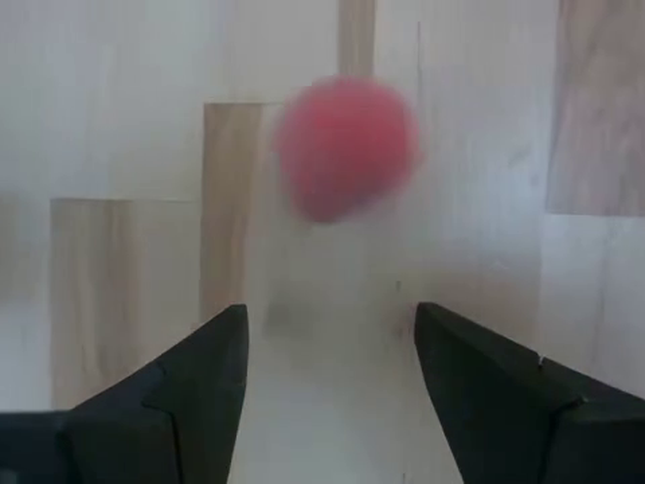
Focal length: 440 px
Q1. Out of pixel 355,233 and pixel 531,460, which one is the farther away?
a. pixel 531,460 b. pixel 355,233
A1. b

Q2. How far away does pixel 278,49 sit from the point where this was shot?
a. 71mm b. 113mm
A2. b

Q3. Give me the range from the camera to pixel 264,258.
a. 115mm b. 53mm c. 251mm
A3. a

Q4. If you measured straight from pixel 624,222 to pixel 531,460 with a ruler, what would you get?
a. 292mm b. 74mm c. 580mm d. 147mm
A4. b

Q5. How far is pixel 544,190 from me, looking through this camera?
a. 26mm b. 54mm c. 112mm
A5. c

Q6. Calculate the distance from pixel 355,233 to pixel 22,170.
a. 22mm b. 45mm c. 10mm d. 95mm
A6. d

